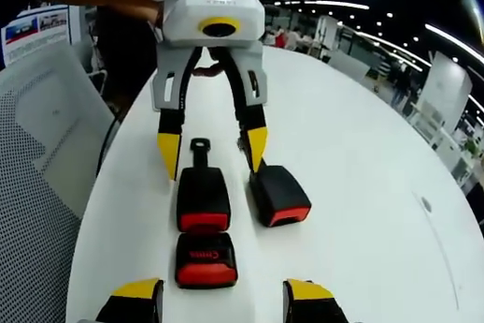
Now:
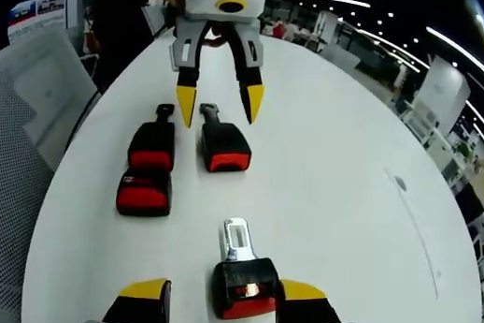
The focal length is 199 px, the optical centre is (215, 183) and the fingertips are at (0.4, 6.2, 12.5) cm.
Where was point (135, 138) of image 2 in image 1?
[179, 192]
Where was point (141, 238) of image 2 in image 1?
[207, 310]
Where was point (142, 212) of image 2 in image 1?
[207, 285]
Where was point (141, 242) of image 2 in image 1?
[208, 314]
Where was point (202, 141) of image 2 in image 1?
[254, 191]
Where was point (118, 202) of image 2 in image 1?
[178, 276]
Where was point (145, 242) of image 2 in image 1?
[212, 315]
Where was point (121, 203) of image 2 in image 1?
[183, 279]
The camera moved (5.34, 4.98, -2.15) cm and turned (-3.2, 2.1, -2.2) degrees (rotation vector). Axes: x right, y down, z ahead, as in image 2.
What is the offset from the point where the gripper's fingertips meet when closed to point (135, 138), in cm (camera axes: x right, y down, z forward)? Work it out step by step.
Match in image 1: (179, 192)
Lens distortion: too large to triangulate
Estimated depth ≈ 21.3 cm
Right of the camera ≈ -9.4 cm
Down from the camera ≈ -5.3 cm
Offset = (right, down, depth) − fingertips = (-9.4, -5.3, 21.3) − (0.4, 6.2, 12.5) = (-9.8, -11.5, 8.8) cm
Between the fingers? no
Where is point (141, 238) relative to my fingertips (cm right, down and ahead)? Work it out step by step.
Match in image 1: (207, 310)
Lens distortion: too large to triangulate
Estimated depth ≈ 17.3 cm
Right of the camera ≈ -7.0 cm
Down from the camera ≈ 5.2 cm
Offset = (right, down, depth) − fingertips = (-7.0, 5.2, 17.3) − (0.4, 6.2, 12.5) = (-7.4, -1.0, 4.8) cm
Between the fingers? no
